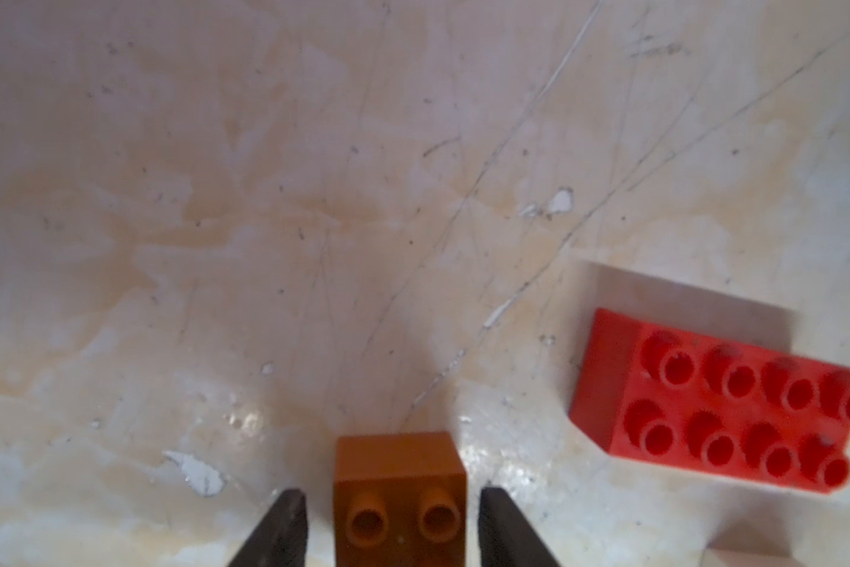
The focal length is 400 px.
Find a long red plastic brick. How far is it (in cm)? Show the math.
Location: (683, 400)
Edges: (706, 472), (737, 343)
Apparent size = √((737 − 706)² + (472 − 343)²) = 133 px
Real size ≈ 3.0 cm
Depth = focal length × real size / apparent size = 400 × 3.0 / 133 = 9.0 cm
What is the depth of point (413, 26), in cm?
9.9
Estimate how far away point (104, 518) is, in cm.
10.7
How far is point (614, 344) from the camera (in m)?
0.102
